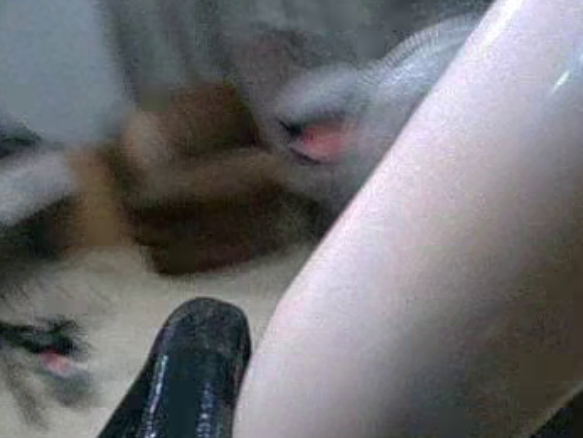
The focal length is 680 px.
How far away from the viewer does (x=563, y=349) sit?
0.057 m

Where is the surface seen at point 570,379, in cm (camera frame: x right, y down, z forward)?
(2.4, 1.4, 5.8)

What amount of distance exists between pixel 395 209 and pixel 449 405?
0.017 metres

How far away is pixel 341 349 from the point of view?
0.193 ft

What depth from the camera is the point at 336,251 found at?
63 mm

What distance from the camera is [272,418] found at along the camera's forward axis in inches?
2.42

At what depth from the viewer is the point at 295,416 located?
0.060 m

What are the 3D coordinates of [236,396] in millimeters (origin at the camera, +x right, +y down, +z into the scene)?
(-5, 18, 66)

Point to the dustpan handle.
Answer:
(502, 290)

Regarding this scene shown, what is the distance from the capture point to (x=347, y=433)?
58 mm

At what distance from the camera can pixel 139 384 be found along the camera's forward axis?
2.81 inches

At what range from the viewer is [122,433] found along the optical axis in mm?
61
